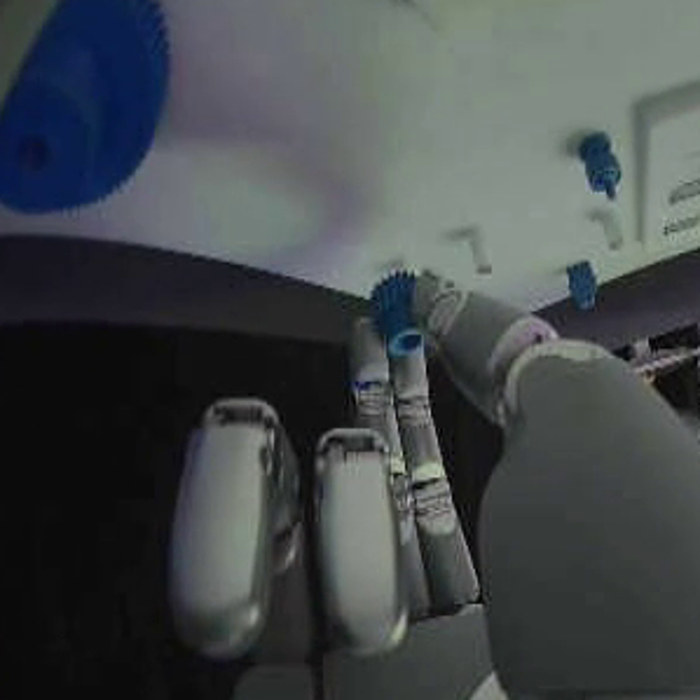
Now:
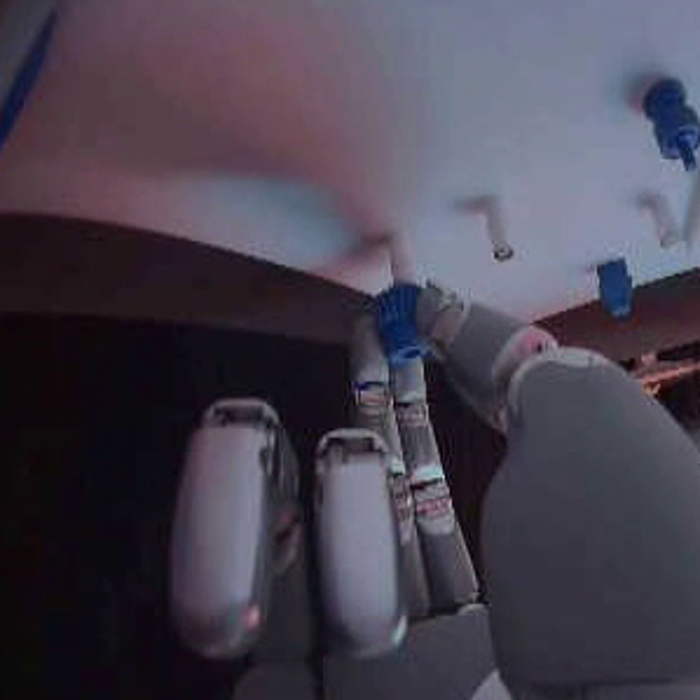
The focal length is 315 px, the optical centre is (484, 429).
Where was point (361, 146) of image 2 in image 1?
[378, 203]
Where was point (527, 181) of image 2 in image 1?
[497, 214]
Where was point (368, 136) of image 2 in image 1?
[383, 197]
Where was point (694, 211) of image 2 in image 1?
[639, 219]
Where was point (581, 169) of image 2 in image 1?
[537, 201]
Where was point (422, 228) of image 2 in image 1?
[421, 252]
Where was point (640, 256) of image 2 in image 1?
[599, 258]
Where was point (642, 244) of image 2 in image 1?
[597, 250]
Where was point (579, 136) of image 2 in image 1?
[531, 181]
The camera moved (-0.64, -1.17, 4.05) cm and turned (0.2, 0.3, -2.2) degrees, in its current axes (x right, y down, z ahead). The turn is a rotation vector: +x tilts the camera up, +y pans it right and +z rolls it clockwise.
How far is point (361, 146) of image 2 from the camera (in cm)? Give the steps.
In image 1: (378, 203)
Lens distortion: too large to triangulate
Estimated depth ≈ 6.8 cm
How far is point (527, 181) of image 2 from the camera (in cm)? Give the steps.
In image 1: (497, 214)
Lens distortion: too large to triangulate
Estimated depth ≈ 9.8 cm
